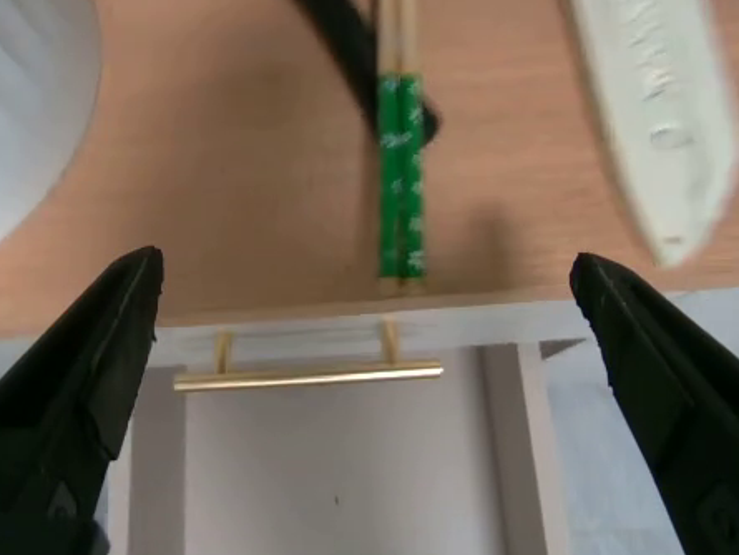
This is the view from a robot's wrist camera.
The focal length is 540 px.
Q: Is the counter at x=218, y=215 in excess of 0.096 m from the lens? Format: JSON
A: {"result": true}
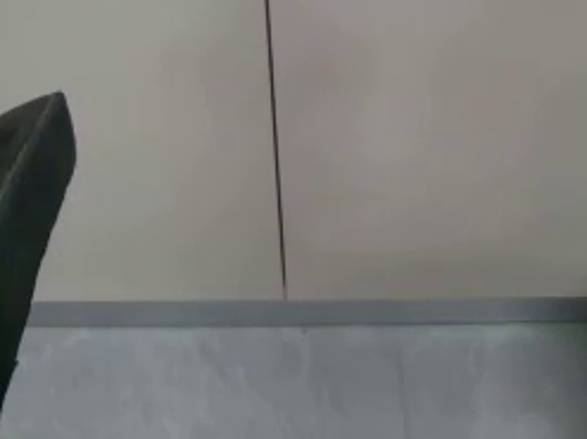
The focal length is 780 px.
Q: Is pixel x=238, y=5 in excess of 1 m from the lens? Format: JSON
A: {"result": false}
